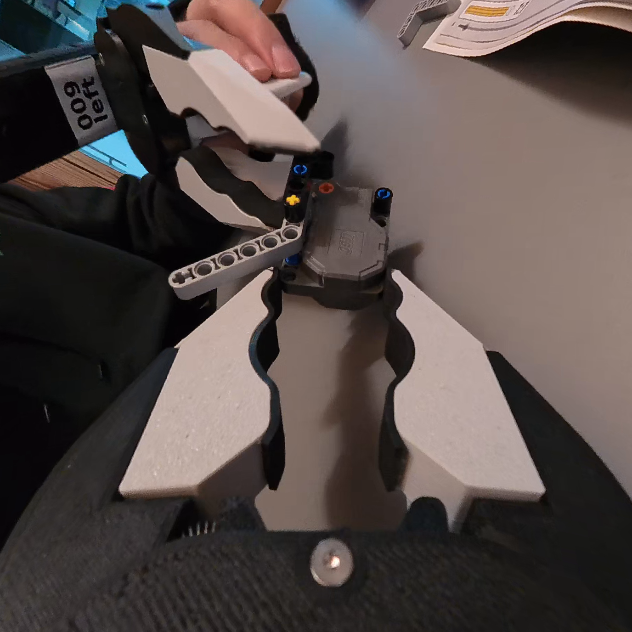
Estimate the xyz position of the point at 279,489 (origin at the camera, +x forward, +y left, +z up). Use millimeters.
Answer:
(185, 18, -84)

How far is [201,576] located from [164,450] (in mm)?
26

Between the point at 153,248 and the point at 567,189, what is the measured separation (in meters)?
0.400

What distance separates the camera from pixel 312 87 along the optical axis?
9.13 inches

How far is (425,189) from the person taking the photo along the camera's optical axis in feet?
0.573

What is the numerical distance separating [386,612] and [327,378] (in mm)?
140

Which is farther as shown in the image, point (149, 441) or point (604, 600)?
point (149, 441)

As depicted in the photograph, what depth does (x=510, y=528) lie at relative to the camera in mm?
57

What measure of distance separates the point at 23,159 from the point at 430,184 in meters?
0.204

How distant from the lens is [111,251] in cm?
36.4

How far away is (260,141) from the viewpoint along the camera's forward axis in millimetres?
137

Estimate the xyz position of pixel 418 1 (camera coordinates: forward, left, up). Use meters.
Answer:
(0.245, -0.071, 0.218)

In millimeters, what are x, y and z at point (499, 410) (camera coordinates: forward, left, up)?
(75, -38, -19)

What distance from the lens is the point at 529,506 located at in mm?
60

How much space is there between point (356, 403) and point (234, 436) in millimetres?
98

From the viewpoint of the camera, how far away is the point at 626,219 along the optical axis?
10.2 cm

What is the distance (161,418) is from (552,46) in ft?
0.638

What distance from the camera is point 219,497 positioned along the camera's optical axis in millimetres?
67

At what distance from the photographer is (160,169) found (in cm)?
21.5
